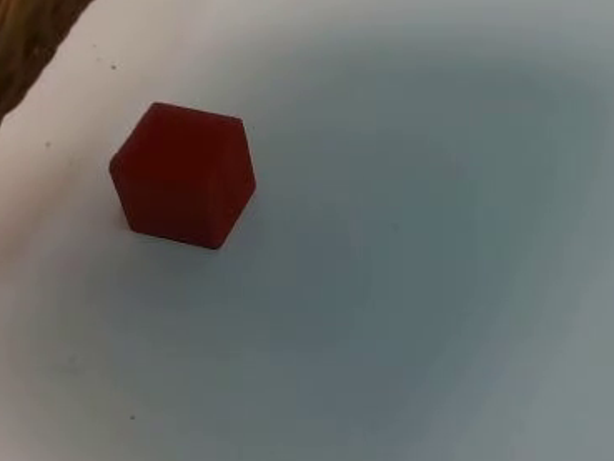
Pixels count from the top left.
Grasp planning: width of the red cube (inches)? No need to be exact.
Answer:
That'd be about 3 inches.
